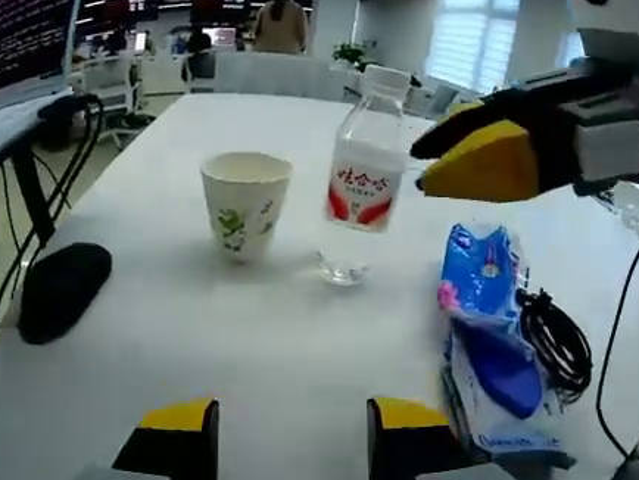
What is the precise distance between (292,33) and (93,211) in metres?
2.609

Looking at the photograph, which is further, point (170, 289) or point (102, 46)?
point (102, 46)

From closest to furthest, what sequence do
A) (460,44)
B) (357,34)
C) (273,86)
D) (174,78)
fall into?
(273,86) < (460,44) < (174,78) < (357,34)

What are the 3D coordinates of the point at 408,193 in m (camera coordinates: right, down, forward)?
(0.135, -0.071, 0.455)

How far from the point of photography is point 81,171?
1.935 meters

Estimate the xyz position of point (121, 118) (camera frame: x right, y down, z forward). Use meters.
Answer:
(-1.884, -1.236, 2.416)

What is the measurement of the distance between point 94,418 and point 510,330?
11.20 inches

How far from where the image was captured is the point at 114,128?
238.9cm

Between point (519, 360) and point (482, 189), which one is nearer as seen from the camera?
point (482, 189)

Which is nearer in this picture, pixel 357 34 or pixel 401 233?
pixel 401 233

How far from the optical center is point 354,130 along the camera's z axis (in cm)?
19.9

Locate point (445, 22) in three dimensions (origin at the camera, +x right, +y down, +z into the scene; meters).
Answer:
(1.824, -3.074, 3.326)

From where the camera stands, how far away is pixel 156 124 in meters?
0.585

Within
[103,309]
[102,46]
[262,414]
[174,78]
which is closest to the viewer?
[262,414]

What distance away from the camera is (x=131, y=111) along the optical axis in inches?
87.70

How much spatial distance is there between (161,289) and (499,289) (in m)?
0.284

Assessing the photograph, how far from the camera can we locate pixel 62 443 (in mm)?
102

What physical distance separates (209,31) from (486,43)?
3.108 meters

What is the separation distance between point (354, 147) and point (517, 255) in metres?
0.222

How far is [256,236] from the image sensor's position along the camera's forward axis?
0.249 metres

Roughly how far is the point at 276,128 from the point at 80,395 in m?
0.594

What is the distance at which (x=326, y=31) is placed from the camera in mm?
4804

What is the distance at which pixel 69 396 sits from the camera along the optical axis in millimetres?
128
